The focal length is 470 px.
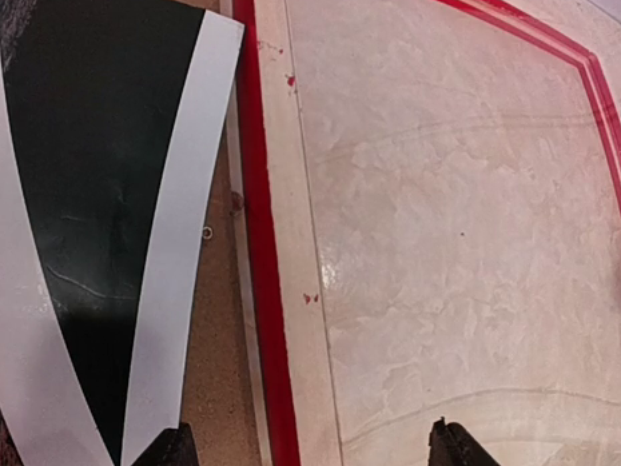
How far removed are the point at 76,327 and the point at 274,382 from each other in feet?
0.21

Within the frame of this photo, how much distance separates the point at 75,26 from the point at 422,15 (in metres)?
0.19

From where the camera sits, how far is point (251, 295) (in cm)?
15.3

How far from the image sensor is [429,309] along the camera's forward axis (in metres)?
0.19

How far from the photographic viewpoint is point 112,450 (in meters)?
0.12

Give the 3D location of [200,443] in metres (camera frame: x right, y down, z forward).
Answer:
(-0.033, 0.064, 0.131)

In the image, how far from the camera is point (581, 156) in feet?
0.99

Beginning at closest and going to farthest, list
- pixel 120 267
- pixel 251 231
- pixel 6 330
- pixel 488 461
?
pixel 488 461 < pixel 6 330 < pixel 120 267 < pixel 251 231

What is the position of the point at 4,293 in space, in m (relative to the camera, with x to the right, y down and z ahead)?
(-0.085, 0.018, 0.112)

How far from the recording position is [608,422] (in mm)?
252

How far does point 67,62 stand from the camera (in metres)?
0.14

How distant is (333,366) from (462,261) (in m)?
0.08

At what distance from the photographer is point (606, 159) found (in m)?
0.33

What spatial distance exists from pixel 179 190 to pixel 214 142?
21 millimetres

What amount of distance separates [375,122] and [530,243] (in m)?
0.12

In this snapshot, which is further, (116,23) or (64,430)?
(116,23)

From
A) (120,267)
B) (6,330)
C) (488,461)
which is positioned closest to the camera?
(488,461)

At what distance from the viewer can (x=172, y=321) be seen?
0.446 feet

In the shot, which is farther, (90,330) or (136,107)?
(136,107)

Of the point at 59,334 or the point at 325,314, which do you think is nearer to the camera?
the point at 59,334

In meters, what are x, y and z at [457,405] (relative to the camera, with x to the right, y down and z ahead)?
(0.063, 0.075, 0.188)

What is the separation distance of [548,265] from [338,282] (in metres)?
0.15

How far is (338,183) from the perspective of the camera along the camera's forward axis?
0.18m
